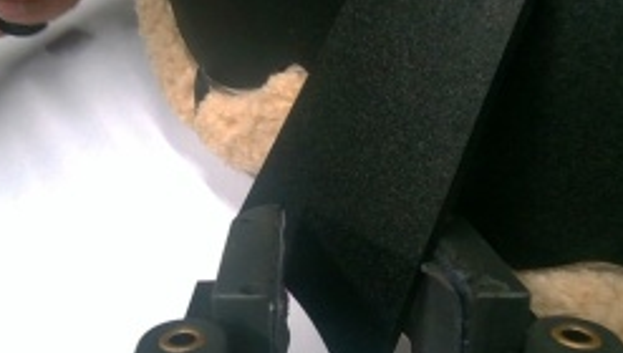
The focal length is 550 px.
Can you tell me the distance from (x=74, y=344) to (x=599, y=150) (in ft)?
0.516

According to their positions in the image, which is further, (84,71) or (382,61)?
(84,71)

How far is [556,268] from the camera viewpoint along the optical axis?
108 millimetres

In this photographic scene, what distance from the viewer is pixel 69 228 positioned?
0.664ft

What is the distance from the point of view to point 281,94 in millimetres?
157

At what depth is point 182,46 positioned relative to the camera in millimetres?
190

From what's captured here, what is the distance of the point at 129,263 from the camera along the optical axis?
182 millimetres

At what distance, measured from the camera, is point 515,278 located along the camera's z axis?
0.075 meters

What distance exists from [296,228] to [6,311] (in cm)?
14.1

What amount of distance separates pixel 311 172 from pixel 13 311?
5.62 inches

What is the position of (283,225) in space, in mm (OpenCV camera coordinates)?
(-5, 9, 94)

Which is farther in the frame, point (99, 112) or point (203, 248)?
point (99, 112)

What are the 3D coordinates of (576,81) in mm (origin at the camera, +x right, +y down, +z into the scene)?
(53, -19, 112)

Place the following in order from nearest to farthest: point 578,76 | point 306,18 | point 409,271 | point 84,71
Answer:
1. point 409,271
2. point 578,76
3. point 306,18
4. point 84,71

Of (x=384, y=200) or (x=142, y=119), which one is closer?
(x=384, y=200)

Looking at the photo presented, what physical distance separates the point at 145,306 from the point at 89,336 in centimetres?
2.1

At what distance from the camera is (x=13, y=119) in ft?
0.857

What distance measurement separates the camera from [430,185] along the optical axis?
90 mm

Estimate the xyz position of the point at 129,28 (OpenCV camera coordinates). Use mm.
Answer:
(-90, -73, 275)

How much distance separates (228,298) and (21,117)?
23.2cm

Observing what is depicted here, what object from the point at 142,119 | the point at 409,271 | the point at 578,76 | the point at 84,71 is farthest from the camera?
the point at 84,71

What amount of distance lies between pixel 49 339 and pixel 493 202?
14.8 centimetres

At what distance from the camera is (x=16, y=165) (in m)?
0.238
